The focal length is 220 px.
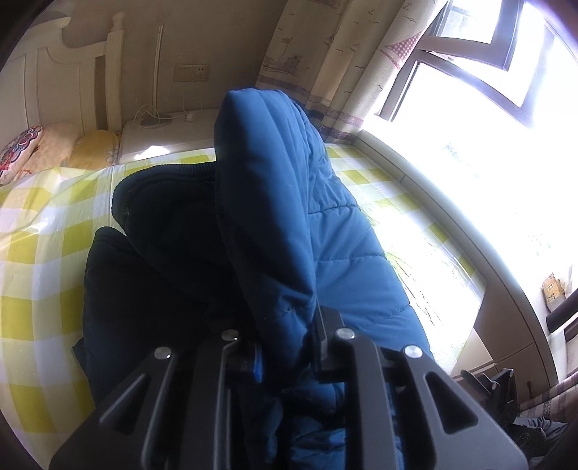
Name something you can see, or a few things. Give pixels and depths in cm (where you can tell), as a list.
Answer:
- bright window (487, 127)
- white headboard (71, 82)
- white bedside table (162, 134): 68.5 cm
- jacket (267, 202): 7.9 cm

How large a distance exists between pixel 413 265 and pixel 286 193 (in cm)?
34.4

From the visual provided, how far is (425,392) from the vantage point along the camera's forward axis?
0.140 ft

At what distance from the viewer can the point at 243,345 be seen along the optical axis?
0.075 meters

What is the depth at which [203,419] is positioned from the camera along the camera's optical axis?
0.126ft

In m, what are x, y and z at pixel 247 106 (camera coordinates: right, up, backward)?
(-0.017, 0.054, -0.079)

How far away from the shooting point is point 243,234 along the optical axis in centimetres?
8.4

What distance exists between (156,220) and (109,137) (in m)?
0.903

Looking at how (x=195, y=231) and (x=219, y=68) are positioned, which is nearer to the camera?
(x=195, y=231)

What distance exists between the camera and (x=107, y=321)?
0.118m

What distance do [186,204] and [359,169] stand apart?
0.496 m

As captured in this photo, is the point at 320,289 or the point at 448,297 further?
the point at 448,297

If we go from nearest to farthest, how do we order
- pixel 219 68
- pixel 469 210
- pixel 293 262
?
pixel 293 262
pixel 469 210
pixel 219 68

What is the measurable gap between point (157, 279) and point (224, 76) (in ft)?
3.553

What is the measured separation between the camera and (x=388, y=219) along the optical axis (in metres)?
0.411

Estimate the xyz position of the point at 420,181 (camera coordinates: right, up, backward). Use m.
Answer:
(0.356, 0.151, -0.511)

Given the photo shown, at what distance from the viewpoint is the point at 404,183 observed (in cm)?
55.3

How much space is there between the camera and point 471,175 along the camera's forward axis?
631 mm
